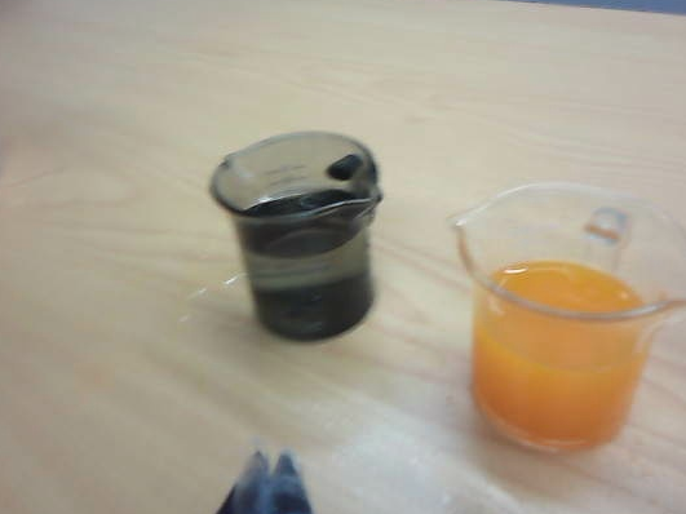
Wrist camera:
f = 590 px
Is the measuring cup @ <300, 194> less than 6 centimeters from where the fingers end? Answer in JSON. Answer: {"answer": false}
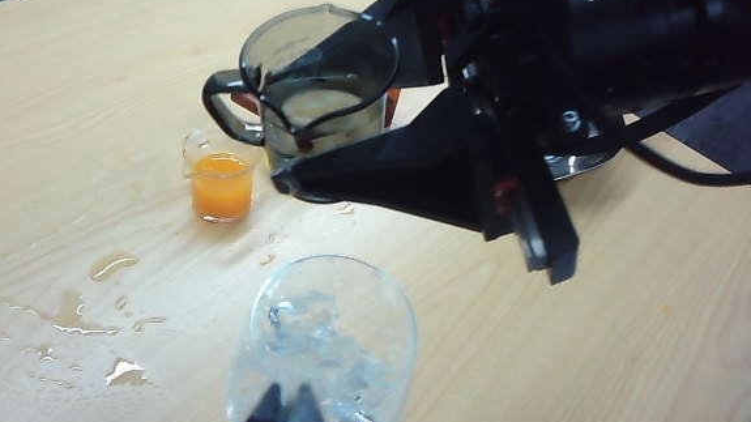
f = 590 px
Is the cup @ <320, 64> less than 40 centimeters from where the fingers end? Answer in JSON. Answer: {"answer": true}
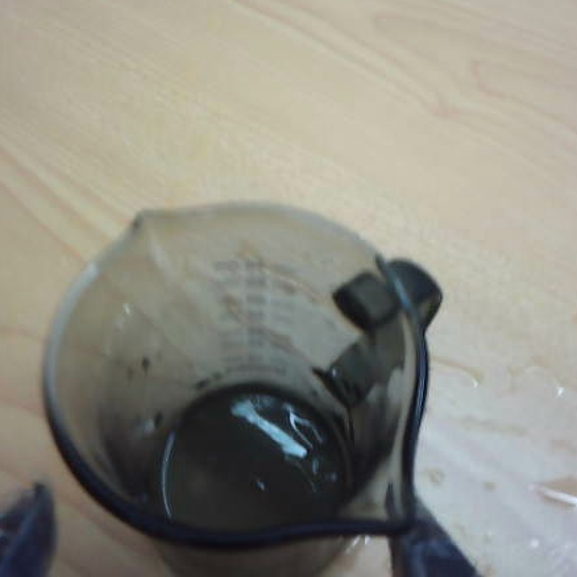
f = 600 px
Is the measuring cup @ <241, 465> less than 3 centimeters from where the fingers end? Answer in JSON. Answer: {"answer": false}
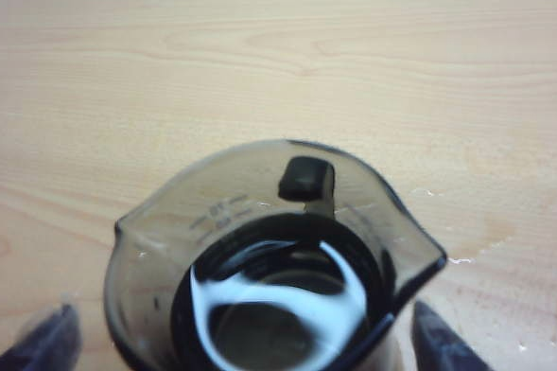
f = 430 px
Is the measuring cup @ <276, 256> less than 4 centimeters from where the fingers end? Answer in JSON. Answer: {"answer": true}
